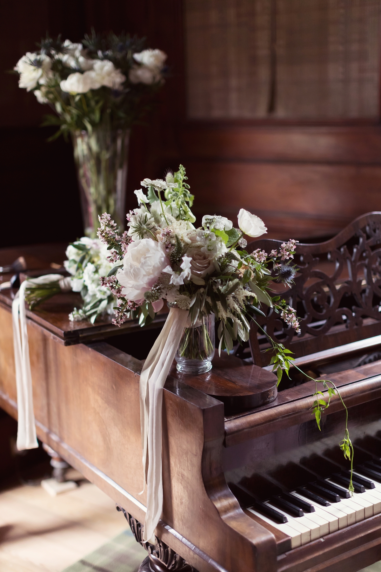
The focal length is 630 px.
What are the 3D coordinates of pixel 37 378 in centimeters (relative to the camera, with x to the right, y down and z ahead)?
(-53, 32, 220)

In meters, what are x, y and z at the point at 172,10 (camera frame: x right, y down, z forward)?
(-0.11, -1.67, 3.85)

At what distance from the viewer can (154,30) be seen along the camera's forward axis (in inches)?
157

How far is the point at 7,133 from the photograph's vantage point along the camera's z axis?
416 cm

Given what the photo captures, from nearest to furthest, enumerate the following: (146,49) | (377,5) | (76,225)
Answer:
(377,5) < (146,49) < (76,225)

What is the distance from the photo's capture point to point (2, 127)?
412 centimetres

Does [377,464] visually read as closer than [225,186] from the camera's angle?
Yes

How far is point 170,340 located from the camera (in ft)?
4.88

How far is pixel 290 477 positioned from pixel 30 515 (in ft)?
5.21

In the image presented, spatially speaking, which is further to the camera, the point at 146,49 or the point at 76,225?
the point at 76,225

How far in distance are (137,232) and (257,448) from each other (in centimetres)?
58

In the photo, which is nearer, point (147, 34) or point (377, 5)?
point (377, 5)

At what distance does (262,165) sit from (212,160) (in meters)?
0.37

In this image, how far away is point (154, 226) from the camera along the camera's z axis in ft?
4.91

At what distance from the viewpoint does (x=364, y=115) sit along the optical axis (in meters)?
3.12

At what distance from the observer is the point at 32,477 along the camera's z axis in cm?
304

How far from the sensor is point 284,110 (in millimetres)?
3482

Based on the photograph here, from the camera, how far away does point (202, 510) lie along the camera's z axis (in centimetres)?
139

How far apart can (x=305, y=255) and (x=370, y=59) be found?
1713 mm

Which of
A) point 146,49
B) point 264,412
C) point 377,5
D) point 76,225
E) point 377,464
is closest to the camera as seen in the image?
point 264,412

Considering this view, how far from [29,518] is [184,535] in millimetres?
1468

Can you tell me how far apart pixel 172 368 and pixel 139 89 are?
6.41 ft

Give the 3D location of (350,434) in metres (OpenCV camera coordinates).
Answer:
(0.42, 0.39, 1.68)
